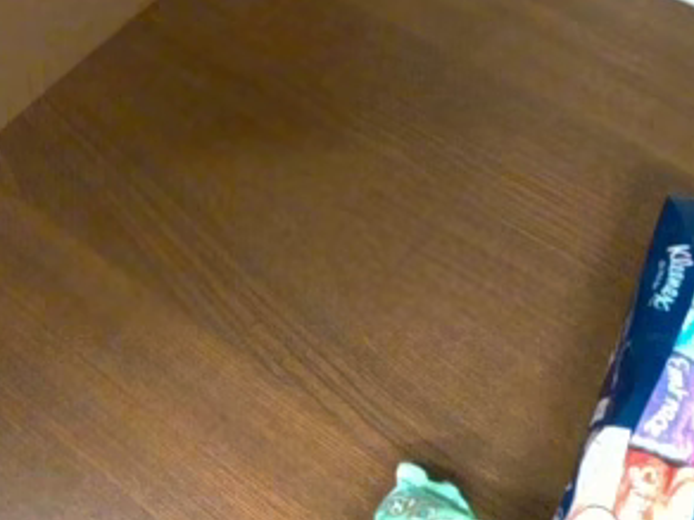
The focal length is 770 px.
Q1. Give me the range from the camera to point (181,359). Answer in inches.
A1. 19.8

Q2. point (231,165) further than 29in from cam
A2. no

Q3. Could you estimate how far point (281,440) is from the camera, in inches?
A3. 18.2

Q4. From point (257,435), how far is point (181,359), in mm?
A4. 73

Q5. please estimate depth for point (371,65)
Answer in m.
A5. 0.605

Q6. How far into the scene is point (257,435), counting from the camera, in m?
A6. 0.468

